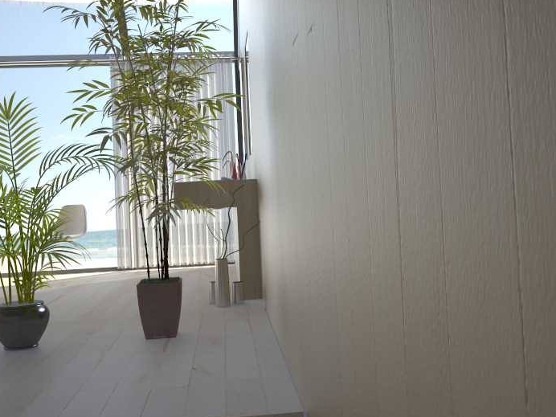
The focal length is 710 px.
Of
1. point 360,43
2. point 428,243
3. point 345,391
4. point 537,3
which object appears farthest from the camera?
point 345,391

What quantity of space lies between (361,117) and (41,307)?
2667 mm

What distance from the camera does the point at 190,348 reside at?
3196mm

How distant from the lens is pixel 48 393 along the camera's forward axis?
2.56 m

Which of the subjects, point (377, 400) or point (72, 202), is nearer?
point (377, 400)

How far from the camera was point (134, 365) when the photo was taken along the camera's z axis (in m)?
2.93

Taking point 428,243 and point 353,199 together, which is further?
point 353,199

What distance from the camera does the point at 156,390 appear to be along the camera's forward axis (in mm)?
2508

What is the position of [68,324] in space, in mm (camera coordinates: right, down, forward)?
(-1157, 638, 4039)

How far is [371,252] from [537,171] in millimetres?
591

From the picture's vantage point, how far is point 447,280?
27.8 inches

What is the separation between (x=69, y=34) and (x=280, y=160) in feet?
51.6

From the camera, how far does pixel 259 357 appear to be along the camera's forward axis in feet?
9.60

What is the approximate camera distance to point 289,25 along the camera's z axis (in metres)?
2.10

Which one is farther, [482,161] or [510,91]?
[482,161]

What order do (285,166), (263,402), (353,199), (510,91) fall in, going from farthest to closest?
(285,166)
(263,402)
(353,199)
(510,91)

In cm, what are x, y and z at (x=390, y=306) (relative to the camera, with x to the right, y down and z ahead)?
(15, 13, 97)

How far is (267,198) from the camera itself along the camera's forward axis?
3.59 m

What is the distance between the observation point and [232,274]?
20.5ft

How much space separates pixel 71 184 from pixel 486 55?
17.2 meters

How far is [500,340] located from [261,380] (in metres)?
2.07

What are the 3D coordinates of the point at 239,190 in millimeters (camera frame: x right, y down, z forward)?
(-250, -115, 4605)

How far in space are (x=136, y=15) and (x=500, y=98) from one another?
1768cm
